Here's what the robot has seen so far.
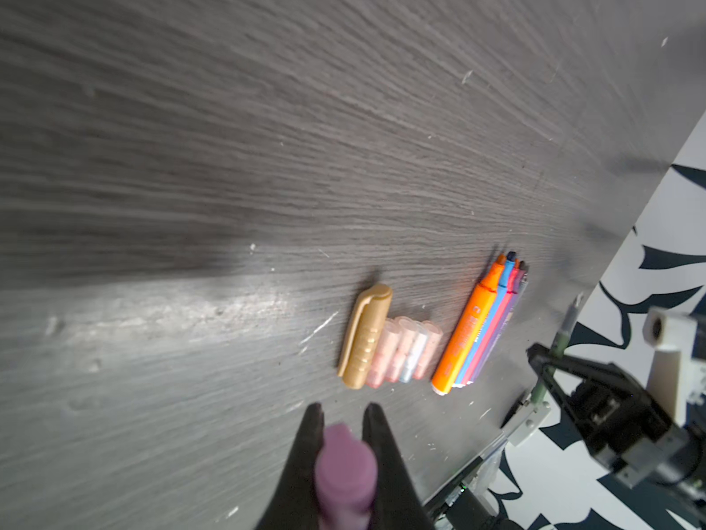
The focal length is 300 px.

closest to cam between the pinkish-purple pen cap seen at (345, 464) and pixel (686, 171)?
the pinkish-purple pen cap seen at (345, 464)
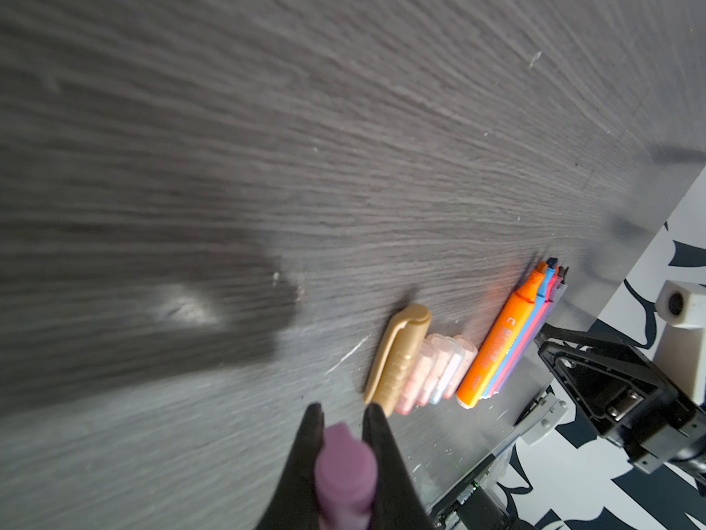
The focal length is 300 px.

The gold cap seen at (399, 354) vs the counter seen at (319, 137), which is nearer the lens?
the counter
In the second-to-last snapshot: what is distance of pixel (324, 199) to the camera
4in
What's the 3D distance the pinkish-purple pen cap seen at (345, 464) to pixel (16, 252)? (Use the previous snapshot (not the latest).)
3in
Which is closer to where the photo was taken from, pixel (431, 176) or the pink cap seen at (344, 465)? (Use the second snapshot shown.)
the pink cap seen at (344, 465)
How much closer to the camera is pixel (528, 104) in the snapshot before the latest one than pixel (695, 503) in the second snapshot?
16in
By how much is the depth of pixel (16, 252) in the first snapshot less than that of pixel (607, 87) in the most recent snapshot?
3in
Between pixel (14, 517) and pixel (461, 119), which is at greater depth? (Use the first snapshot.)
pixel (461, 119)
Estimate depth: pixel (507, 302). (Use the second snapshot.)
9in
